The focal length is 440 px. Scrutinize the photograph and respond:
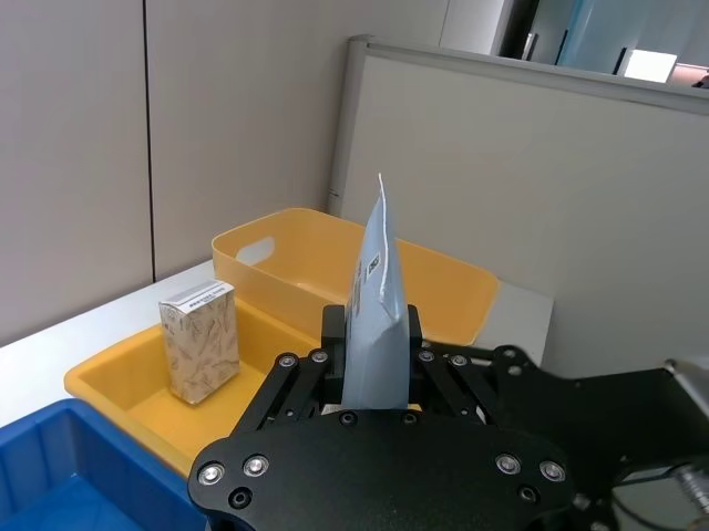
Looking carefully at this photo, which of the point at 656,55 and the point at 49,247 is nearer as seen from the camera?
the point at 49,247

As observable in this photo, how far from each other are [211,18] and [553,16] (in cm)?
305.7

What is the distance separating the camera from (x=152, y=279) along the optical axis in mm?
574

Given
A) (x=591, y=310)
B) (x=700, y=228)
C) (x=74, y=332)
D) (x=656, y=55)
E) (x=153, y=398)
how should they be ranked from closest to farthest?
1. (x=153, y=398)
2. (x=74, y=332)
3. (x=700, y=228)
4. (x=591, y=310)
5. (x=656, y=55)

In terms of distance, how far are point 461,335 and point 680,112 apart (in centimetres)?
42.9

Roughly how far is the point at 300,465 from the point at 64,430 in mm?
275

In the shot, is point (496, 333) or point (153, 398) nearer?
point (153, 398)

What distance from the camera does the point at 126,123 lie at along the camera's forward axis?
17.88 inches

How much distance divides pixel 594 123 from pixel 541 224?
0.560 feet

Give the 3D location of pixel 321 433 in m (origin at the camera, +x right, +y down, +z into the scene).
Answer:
(-0.009, 0.046, 0.122)

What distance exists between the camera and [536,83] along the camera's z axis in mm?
661

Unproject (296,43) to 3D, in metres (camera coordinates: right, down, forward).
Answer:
(-0.085, -0.333, 0.644)

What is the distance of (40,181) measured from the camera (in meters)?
0.401

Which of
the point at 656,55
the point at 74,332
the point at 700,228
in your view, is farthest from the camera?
the point at 656,55

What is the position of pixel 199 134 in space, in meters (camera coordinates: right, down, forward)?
(-0.194, -0.169, 0.549)

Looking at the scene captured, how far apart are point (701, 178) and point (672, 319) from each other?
217 millimetres

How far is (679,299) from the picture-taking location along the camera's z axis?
25.91 inches

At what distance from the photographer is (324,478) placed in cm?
10.8

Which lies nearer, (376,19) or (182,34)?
(182,34)

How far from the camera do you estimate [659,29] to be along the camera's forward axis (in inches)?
116.46

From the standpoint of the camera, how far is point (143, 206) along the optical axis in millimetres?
515

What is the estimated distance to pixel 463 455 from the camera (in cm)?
11.5

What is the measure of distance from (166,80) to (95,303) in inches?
10.60
